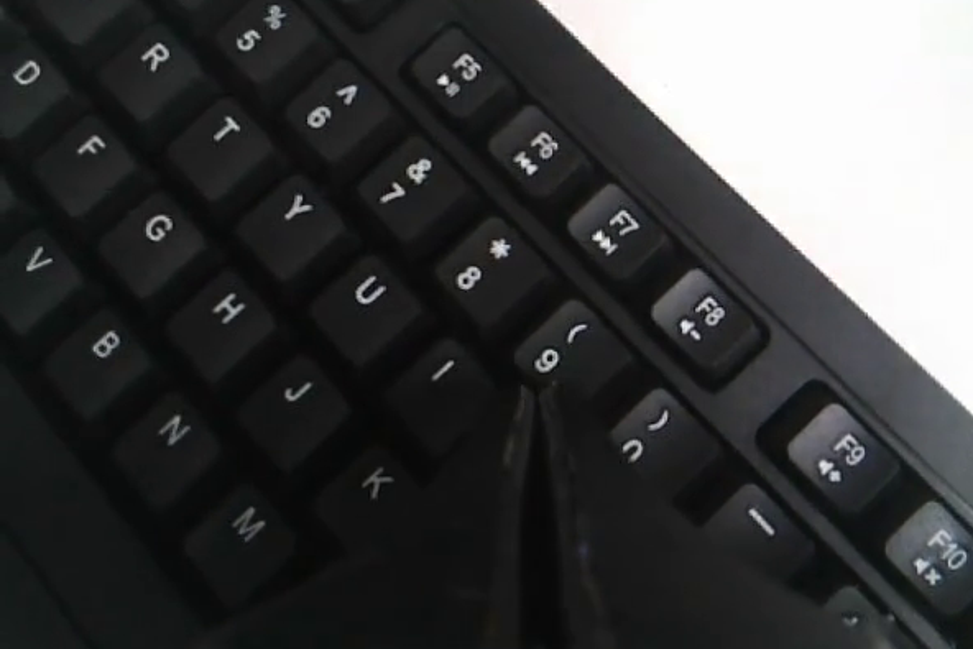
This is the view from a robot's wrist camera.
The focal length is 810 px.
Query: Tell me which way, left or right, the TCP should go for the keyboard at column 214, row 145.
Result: Left, judging by the image.
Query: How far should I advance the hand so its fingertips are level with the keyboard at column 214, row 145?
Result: 3.7 cm more.
